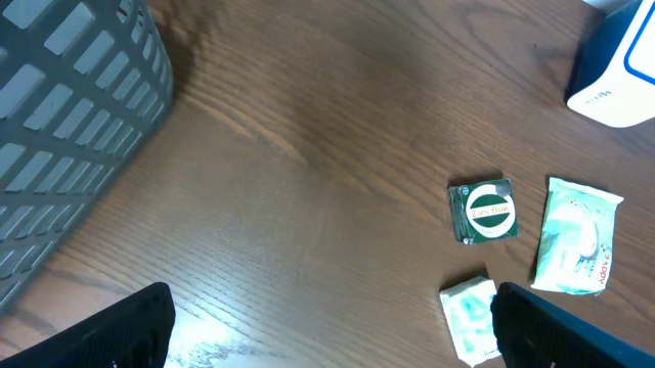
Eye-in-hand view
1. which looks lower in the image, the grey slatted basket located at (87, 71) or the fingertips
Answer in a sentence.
The fingertips are lower in the image.
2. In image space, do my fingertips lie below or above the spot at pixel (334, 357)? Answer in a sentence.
The fingertips appear above the spot at pixel (334, 357) in the picture.
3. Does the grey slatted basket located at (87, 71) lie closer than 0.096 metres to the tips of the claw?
no
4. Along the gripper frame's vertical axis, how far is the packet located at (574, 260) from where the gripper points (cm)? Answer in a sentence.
The gripper's vertical error to the packet located at (574, 260), expressed in its own frame, is 15.5 centimetres down.
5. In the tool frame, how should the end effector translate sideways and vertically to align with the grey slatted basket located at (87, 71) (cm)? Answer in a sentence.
To line the gripper up with the grey slatted basket located at (87, 71) in its own frame, it should move 12.7 centimetres to the left and 5.0 centimetres up.
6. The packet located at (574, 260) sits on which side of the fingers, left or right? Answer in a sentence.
For alignment with the packet located at (574, 260), the direction of travel is right.
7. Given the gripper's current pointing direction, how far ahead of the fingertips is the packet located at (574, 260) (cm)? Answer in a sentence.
Moving straight along its axis, the tool tip reaches the level of the packet located at (574, 260) after 21.1 centimetres.
